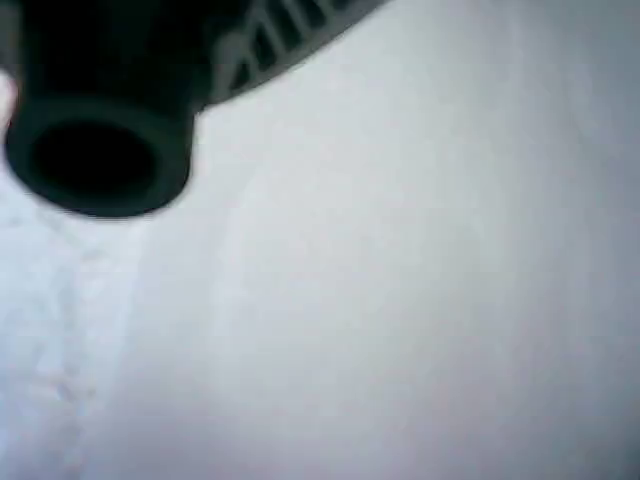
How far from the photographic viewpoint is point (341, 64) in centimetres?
16.8

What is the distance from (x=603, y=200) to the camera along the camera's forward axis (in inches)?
7.35

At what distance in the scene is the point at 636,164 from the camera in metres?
0.180

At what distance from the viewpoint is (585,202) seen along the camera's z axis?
0.615 feet

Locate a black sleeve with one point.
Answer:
(101, 150)

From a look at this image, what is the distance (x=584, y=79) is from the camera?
0.549 feet
